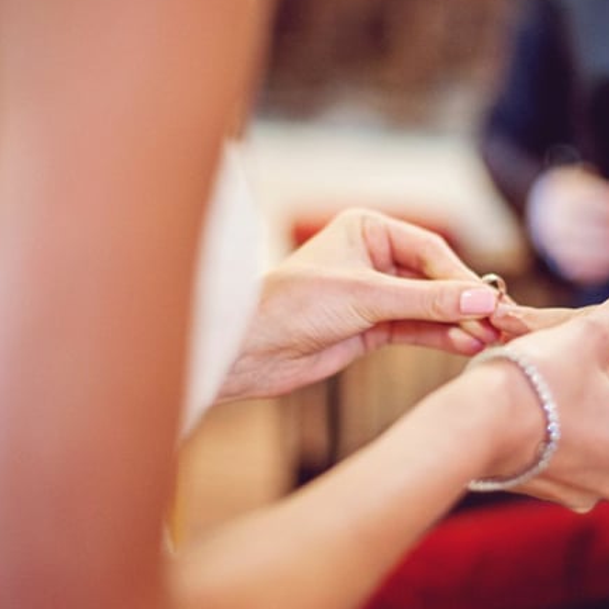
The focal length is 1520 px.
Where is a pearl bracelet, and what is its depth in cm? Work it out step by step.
Position in the image: (547, 415)
Edges: (522, 356), (522, 484)
Apparent size = 484 - 356 = 128 px
True size ~ 6.1 cm
Distance = focal length * true size / apparent size = 1520 * 6.1 / 128 = 72.4 cm
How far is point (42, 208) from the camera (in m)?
0.56
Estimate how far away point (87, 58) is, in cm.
56.3
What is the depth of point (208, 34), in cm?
58.0
